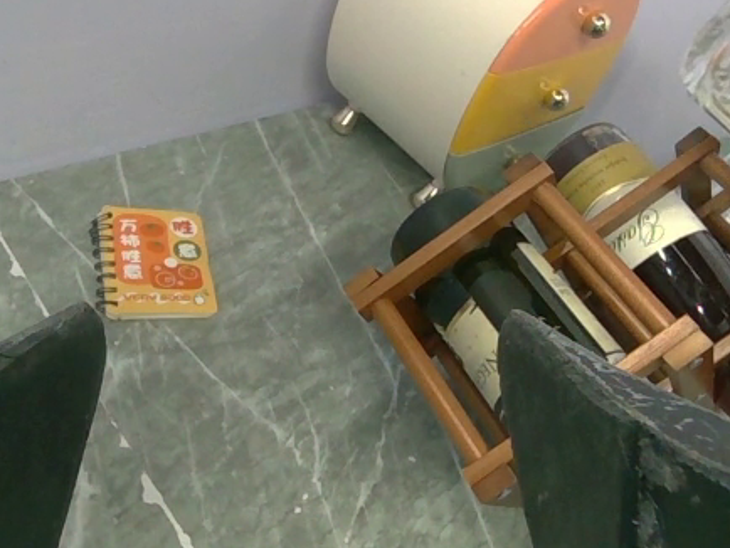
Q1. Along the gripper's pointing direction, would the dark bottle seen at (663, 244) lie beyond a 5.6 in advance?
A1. Yes

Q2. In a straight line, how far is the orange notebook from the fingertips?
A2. 17.0 in

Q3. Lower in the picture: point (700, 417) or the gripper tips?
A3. Point (700, 417)

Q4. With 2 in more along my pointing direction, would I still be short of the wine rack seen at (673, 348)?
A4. Yes

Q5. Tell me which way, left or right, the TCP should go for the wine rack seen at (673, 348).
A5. Right

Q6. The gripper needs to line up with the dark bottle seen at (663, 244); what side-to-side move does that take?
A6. Right 8.7 in

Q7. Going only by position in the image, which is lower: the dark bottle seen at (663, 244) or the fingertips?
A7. The fingertips

